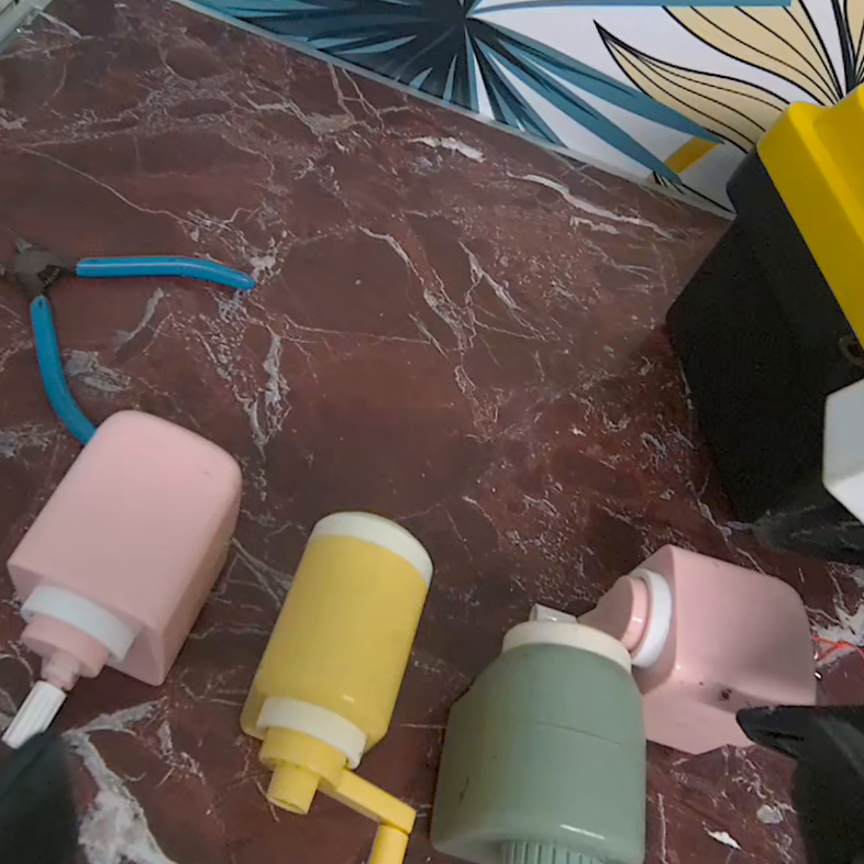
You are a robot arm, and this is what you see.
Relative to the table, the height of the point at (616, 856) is eight centimetres.
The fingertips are twenty-three centimetres off the table.
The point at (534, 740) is eight centimetres above the table.
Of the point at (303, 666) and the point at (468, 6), the point at (303, 666) is higher.
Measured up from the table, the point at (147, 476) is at eight centimetres.
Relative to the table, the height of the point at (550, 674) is eight centimetres.
